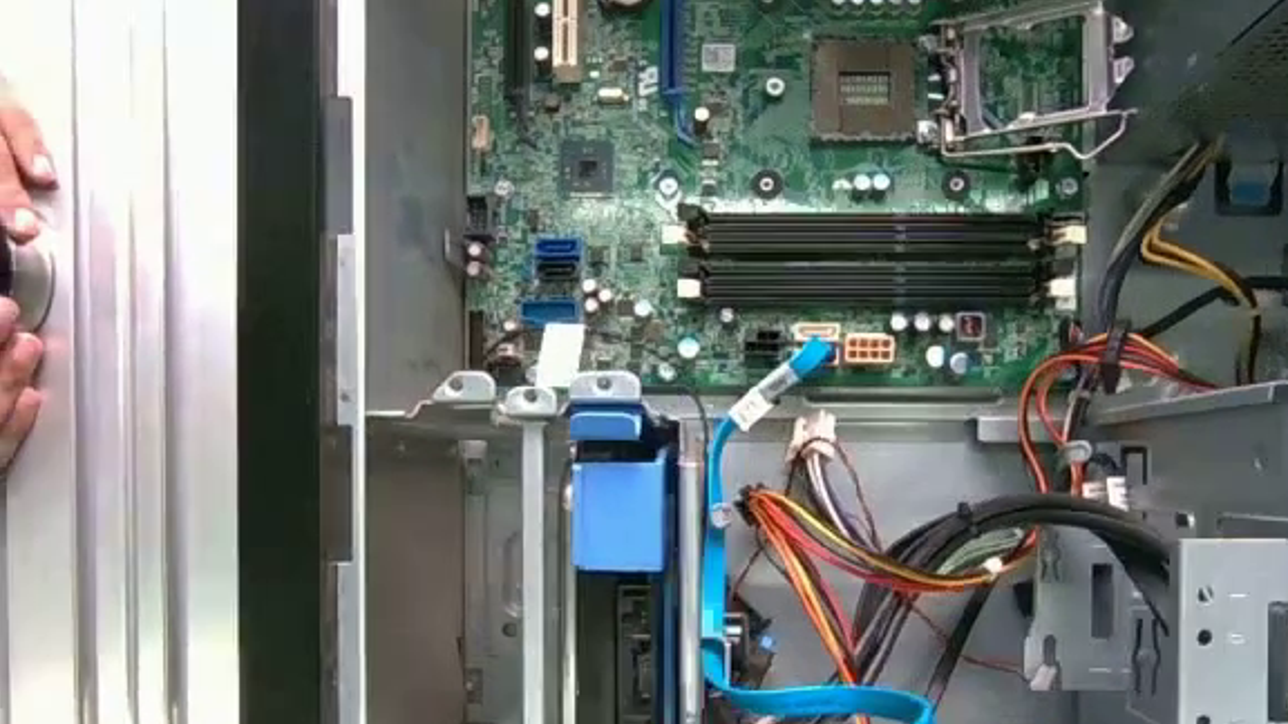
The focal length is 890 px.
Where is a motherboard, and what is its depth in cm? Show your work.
Pixel: (730, 168)
Edge pixels: (471, 161), (1084, 166)
Apparent size = √((1084 − 471)² + (166 − 161)²) = 613 px
Real size ≈ 24.1 cm
Depth = focal length × real size / apparent size = 890 × 24.1 / 613 = 35.0 cm
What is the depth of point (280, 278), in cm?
19.9
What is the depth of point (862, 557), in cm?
28.9
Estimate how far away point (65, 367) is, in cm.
37.8
